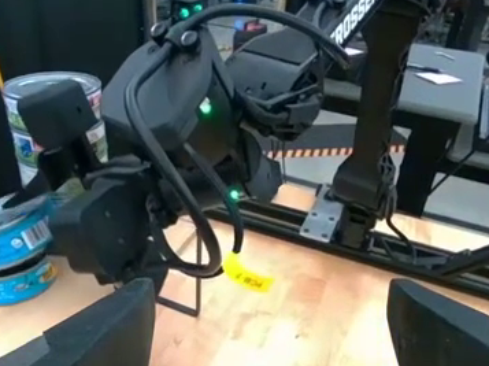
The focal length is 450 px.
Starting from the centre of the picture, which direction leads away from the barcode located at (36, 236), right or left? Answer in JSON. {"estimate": "right"}
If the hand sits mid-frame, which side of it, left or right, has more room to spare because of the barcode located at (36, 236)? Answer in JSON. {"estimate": "right"}
